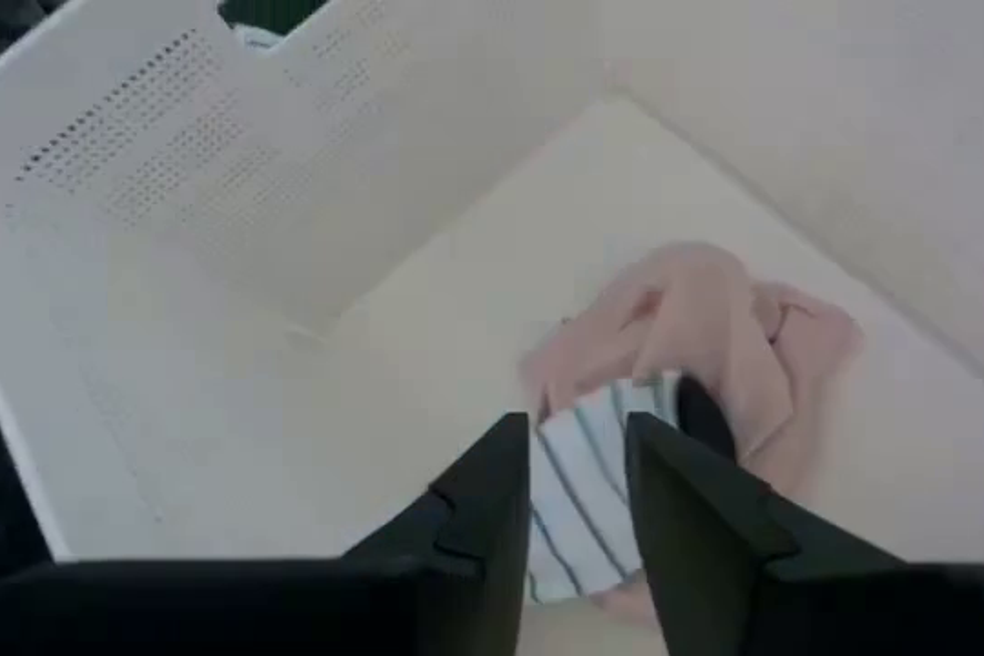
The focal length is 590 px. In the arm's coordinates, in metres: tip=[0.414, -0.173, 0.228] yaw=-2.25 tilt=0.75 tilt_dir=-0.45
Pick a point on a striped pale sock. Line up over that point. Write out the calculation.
Striped pale sock: pixel (580, 481)
Where the gripper would land: (626, 512)
Gap right in the picture ≈ -0.019 m
Gap up in the picture ≈ 0.011 m
Picture right, in the arm's axes = (cos(yaw), sin(yaw)) = (cos(-2.25), sin(-2.25)) = (-0.628, -0.778)
Picture up, in the arm's axes = (-sin(yaw), cos(yaw)) = (0.778, -0.628)
Move = gap right * picture right + gap up * picture up = -0.019 * (-0.628, -0.778) + 0.011 * (0.778, -0.628) = (0.020, 0.008) m
New position = tip + move = (0.414, -0.173) + (0.020, 0.008) = (0.434, -0.165) m
Distance to move = sqrt(0.020^2 + 0.008^2) = 0.022 m
Lined up already (within 0.02 m)? 0.022 >= 0.02, so no
